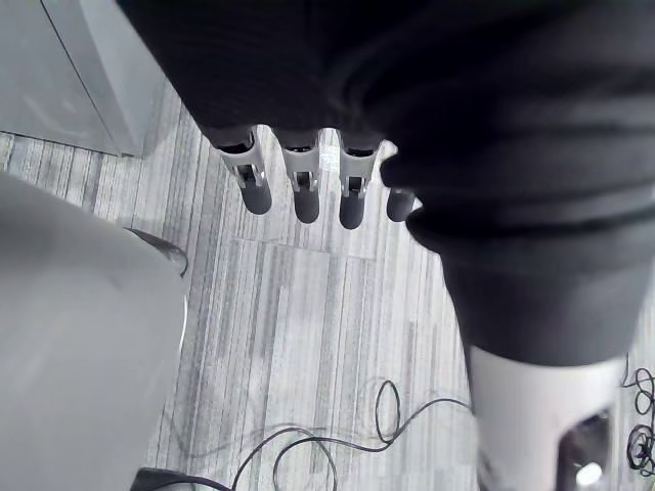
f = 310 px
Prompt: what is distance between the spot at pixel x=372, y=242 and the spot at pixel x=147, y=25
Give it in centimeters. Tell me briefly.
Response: Around 66.5 centimetres.

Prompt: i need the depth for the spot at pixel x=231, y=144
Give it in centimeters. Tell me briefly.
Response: 11.8 centimetres or so.

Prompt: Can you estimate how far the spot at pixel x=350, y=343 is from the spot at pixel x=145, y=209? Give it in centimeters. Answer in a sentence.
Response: The distance is about 47.1 centimetres.

